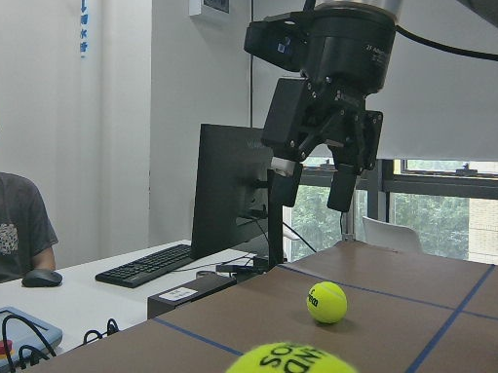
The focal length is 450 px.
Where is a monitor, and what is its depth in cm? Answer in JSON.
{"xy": [235, 212], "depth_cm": 119.2}
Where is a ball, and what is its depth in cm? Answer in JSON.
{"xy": [325, 300], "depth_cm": 76.2}
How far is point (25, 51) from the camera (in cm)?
246.0
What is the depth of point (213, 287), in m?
1.05
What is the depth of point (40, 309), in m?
1.08
